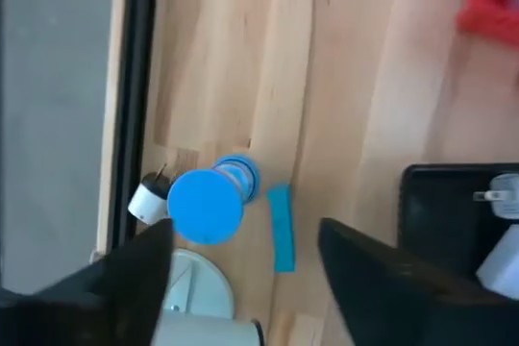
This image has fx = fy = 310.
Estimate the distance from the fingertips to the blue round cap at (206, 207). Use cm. 6.8 centimeters
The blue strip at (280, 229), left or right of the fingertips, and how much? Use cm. right by 3.5 centimeters
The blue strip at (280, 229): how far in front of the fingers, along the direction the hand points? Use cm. 11.0 centimeters
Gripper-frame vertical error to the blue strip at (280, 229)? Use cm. down by 6.2 centimeters
